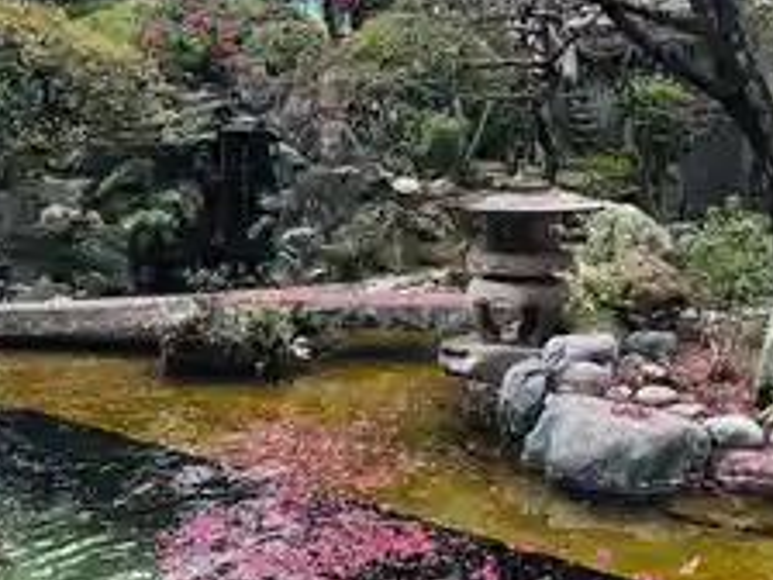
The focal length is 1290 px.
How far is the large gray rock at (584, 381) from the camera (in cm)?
659.8
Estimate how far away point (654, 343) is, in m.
7.25
